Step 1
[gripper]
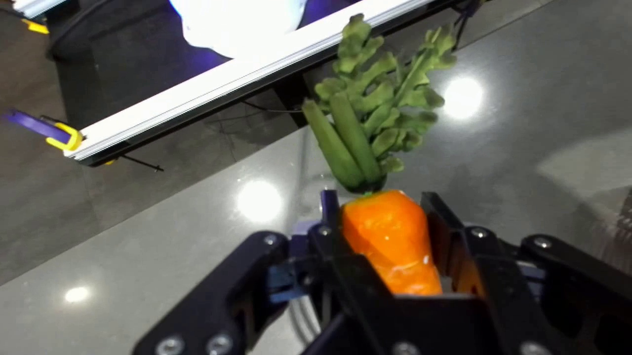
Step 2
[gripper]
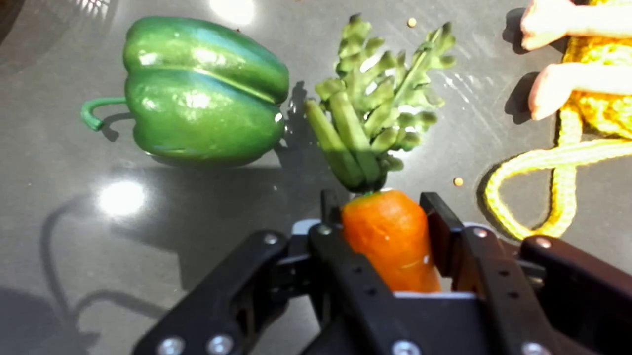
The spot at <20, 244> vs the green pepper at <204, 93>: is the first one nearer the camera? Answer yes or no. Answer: No.
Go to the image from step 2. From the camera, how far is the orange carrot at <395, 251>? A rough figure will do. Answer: The orange carrot at <395, 251> lies at roughly 5 in from the camera.
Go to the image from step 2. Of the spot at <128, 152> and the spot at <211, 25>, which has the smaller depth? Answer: In the depth comparison of the spot at <128, 152> and the spot at <211, 25>, the closer one is the spot at <211, 25>.
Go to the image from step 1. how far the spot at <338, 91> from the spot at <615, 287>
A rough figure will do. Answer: The distance of the spot at <338, 91> from the spot at <615, 287> is about 4 in.
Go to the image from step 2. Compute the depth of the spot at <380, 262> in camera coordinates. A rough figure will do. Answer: The estimated depth of the spot at <380, 262> from the camera is 5 in.
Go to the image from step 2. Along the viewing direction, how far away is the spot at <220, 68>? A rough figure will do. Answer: The distance between the camera and the spot at <220, 68> comes out to 7 in.
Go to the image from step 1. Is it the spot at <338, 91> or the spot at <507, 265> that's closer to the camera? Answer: Of the spot at <338, 91> and the spot at <507, 265>, the one in front from the camera's view is the spot at <507, 265>.
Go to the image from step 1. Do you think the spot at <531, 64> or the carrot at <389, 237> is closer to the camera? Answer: Of the spot at <531, 64> and the carrot at <389, 237>, the one in front from the camera's view is the carrot at <389, 237>.
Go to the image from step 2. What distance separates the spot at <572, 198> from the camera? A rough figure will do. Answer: Judging by eye, the spot at <572, 198> is 10 in from the camera.
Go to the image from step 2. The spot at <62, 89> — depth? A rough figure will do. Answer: The distance from the camera to the spot at <62, 89> is 10 in.
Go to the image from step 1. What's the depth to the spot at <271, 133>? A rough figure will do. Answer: From the lens, the spot at <271, 133> is about 46 in away.
